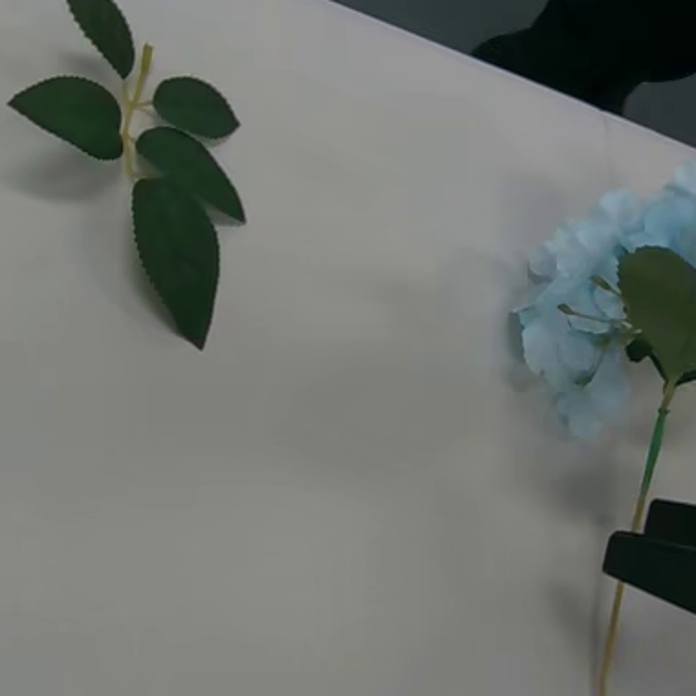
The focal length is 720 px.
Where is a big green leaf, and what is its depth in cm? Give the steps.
Position in the image: (90, 118)
Endpoints: (35, 86), (119, 134)
Apparent size = sqrt((119 - 35)^2 + (134 - 86)^2) = 97 px
Real size: about 4.1 cm
Distance = focal length * real size / apparent size = 720 * 4.1 / 97 = 30.4 cm
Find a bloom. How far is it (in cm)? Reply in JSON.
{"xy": [576, 325], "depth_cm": 41.3}
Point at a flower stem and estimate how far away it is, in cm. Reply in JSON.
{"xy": [654, 447], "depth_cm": 40.4}
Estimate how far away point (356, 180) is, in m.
0.376
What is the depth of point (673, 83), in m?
1.791
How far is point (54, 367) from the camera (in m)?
0.293
